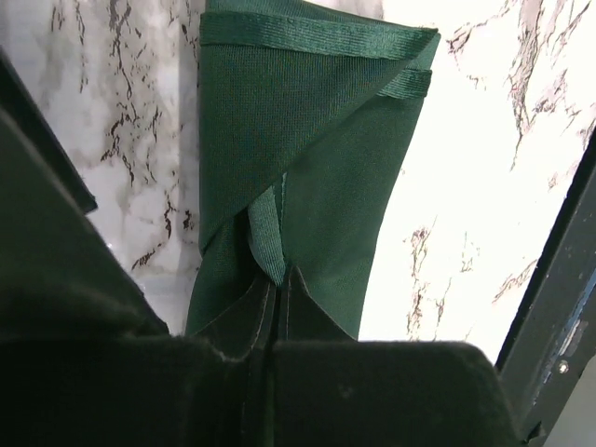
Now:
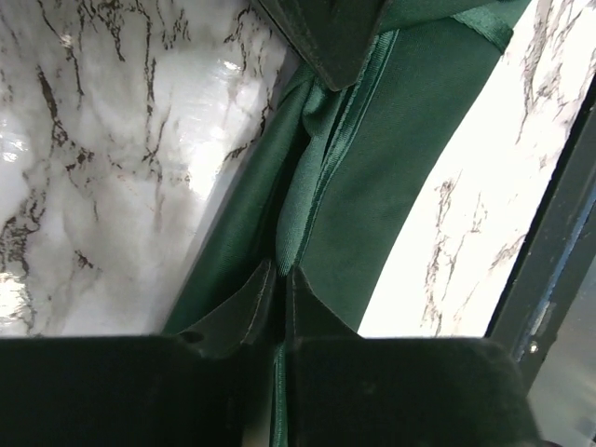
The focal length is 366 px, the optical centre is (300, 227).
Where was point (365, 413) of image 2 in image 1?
on the gripper
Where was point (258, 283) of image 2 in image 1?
on the gripper
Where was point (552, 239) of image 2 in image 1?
[578, 256]
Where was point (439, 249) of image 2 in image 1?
[419, 296]
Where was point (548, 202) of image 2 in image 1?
[568, 220]
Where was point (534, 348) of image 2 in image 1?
[563, 368]
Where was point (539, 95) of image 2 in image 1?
[537, 112]
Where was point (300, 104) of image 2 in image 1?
moved
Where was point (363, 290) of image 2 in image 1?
hidden
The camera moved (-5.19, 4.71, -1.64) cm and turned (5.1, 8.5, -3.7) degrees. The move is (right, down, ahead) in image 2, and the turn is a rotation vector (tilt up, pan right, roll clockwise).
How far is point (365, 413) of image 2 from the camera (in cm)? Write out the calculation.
In image 1: it moves with the camera, so can't triangulate
Depth ≈ 3.0 cm
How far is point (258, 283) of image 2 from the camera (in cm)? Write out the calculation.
In image 1: it moves with the camera, so can't triangulate
Depth ≈ 11.8 cm
